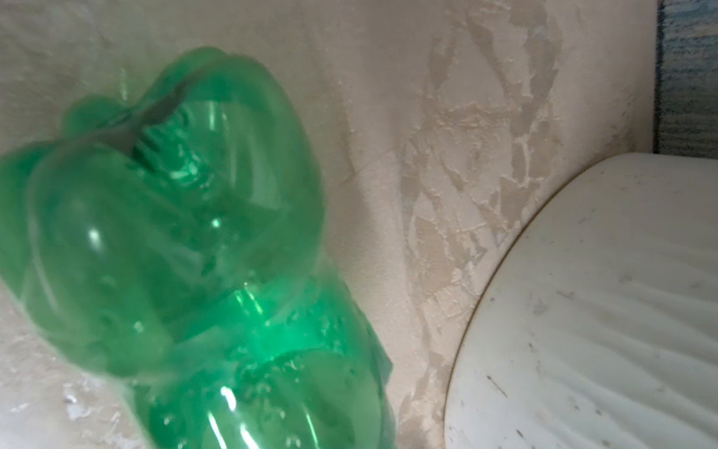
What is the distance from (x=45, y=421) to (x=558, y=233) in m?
0.217

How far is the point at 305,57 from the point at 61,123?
6.8 cm

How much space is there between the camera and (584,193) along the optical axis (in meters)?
0.223

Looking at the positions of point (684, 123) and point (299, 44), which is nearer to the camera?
point (299, 44)

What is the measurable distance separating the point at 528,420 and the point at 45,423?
18.7 cm

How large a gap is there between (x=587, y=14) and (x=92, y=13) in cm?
19.8

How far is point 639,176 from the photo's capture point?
0.727 ft

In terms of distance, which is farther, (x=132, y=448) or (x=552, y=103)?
(x=552, y=103)

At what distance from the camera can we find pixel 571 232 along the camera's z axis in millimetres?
210

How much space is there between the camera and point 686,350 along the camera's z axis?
165 mm

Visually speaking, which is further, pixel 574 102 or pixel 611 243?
pixel 574 102

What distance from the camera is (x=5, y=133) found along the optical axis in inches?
3.08

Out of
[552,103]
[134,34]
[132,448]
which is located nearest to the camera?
[134,34]

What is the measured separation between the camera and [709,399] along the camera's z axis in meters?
0.156

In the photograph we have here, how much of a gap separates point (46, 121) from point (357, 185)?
0.096m

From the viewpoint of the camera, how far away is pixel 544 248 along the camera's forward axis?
0.212 metres

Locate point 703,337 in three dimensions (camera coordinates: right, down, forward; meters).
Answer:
(0.113, 0.037, 0.164)

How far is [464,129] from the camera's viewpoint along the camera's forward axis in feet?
0.576

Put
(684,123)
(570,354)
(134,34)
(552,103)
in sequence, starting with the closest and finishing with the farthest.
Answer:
(134,34), (570,354), (552,103), (684,123)

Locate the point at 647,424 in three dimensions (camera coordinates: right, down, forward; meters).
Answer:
(0.097, 0.066, 0.163)

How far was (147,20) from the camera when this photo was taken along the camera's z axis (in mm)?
92

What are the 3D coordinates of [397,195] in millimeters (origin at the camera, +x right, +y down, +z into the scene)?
(12, -10, 162)

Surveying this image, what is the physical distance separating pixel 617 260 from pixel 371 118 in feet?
0.398
